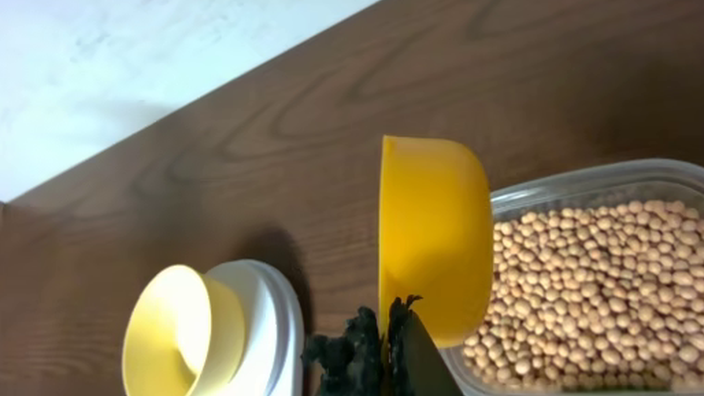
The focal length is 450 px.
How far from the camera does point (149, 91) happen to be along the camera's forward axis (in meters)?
0.609

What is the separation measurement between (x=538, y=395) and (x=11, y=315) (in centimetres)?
88.5

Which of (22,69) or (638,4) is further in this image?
(22,69)

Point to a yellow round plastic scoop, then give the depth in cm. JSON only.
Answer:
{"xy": [437, 243], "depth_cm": 11.2}

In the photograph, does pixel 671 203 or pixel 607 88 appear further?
pixel 607 88

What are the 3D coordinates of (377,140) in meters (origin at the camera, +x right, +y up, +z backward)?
(0.024, 0.054, -0.416)

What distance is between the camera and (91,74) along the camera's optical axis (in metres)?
0.578

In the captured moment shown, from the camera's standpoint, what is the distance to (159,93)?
61.6 centimetres

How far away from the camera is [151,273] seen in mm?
566

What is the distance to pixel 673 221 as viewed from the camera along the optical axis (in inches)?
8.64

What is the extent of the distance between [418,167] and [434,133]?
269mm

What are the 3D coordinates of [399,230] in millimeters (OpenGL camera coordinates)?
(12, -8, -112)

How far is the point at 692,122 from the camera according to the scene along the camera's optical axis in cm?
26.7

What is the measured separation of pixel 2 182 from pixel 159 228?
503 millimetres

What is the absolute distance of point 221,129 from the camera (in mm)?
573

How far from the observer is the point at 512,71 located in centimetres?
35.5

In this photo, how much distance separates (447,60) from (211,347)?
0.310 metres

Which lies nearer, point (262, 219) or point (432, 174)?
point (432, 174)
